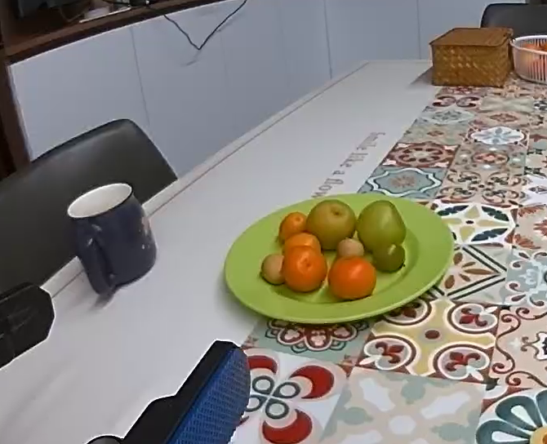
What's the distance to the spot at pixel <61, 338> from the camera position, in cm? 46.6 cm.
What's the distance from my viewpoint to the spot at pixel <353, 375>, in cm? 35.5 cm.
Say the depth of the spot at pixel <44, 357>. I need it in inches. 17.5 in.
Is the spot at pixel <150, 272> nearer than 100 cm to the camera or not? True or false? True.
